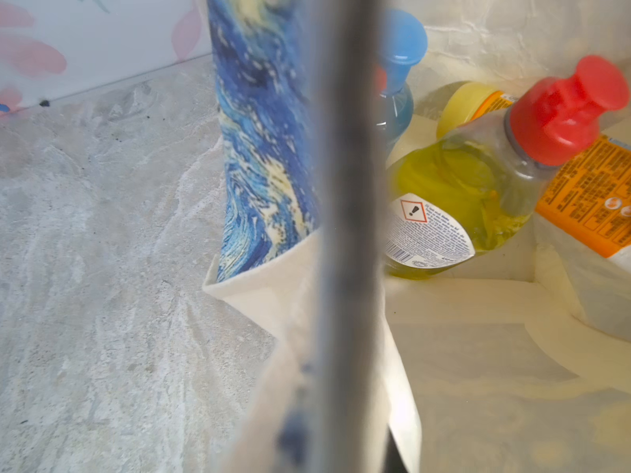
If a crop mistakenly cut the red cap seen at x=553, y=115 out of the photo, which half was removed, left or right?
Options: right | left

right

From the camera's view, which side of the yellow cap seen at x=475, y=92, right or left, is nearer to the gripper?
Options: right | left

left

